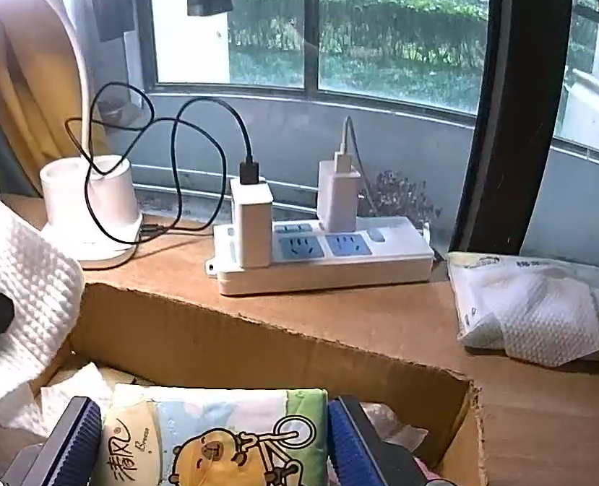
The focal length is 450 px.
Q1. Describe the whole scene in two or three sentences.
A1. A gripper with blue ridged pads holds a colourful tissue pack, printed with a cartoon animal and a bicycle, over an open cardboard box. Behind the box, on a brown surface by a window, are a white power strip with two plugged-in chargers, a white lamp-like object with a black cable, and a soft pack with white textured sheets. Green plants are visible outside the window.

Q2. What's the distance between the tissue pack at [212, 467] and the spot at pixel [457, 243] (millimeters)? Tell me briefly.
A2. The tissue pack at [212, 467] and the spot at pixel [457, 243] are 481mm apart.

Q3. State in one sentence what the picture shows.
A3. The picture shows a gripper holding a printed tissue pack at a cardboard box, with a white power strip and chargers on a surface near a window.

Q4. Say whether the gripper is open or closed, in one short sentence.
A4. The gripper is closed around a pack, with its jaws held apart by it.

